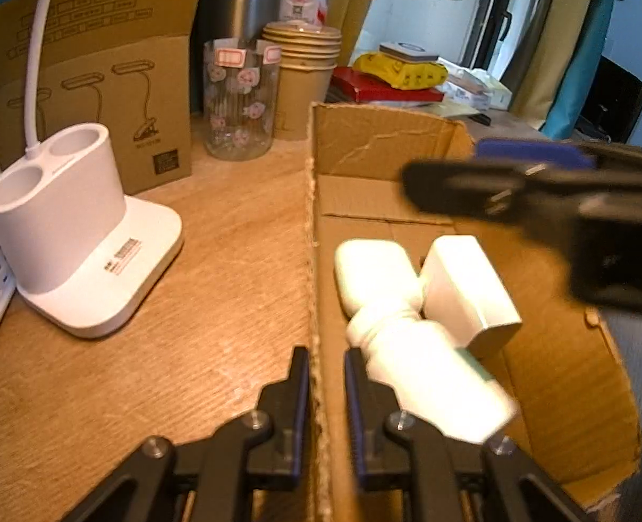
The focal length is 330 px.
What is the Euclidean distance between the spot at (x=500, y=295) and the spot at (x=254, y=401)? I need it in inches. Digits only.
4.8
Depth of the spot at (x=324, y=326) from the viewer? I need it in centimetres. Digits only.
16.7
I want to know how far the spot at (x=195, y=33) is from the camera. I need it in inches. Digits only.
9.9
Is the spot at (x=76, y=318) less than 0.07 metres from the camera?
No
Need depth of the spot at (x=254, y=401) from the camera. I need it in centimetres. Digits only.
13.5
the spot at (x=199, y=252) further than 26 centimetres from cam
No
